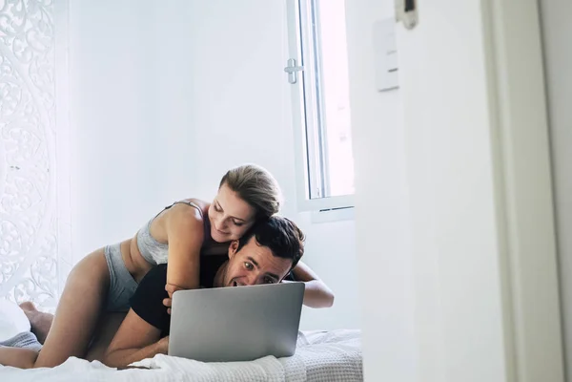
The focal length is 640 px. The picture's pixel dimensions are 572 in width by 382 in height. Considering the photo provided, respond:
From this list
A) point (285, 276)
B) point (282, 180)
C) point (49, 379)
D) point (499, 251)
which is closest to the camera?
point (499, 251)

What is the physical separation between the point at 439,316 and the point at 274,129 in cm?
235

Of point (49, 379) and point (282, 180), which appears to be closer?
point (49, 379)

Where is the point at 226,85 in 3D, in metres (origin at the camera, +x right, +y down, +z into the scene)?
(-0.29, -0.52, 3.15)

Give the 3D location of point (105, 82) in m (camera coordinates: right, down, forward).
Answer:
(-0.91, -0.54, 3.22)

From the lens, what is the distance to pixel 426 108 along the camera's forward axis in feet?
2.02

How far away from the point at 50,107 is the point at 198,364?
2058 mm

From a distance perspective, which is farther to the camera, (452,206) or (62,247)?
(62,247)

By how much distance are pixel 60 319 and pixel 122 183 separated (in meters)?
1.42

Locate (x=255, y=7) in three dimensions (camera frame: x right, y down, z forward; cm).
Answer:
(-15, -86, 303)

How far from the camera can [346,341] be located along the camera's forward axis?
1.70m

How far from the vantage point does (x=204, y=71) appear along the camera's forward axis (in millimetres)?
3275

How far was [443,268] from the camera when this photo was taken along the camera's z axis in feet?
1.95

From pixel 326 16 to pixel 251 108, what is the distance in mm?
603

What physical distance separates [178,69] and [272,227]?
6.15ft

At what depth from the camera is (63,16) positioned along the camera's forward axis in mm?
3082

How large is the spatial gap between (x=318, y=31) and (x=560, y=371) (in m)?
2.18

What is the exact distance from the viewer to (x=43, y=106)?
9.86ft

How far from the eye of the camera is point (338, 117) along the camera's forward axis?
257cm

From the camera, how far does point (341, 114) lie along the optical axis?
257 centimetres

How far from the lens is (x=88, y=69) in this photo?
3.20m

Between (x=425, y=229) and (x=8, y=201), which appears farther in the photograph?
(x=8, y=201)

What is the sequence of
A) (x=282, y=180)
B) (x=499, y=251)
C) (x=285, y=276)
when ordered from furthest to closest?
1. (x=282, y=180)
2. (x=285, y=276)
3. (x=499, y=251)
